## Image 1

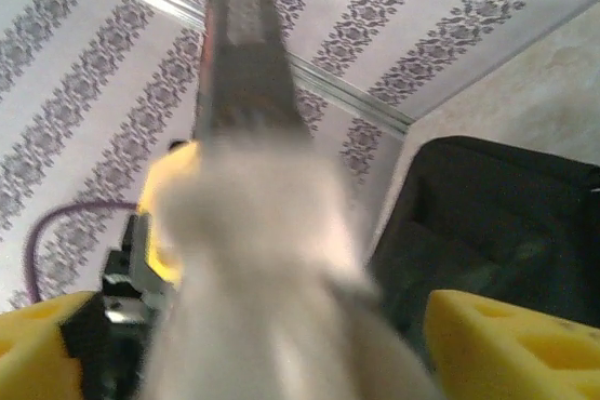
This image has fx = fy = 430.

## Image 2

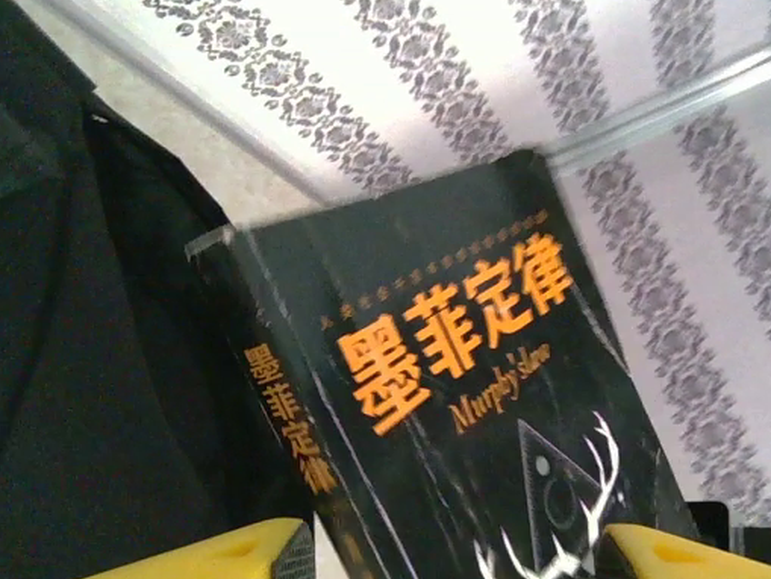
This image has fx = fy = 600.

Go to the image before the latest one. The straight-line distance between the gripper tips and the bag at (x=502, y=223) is 28.5 centimetres.
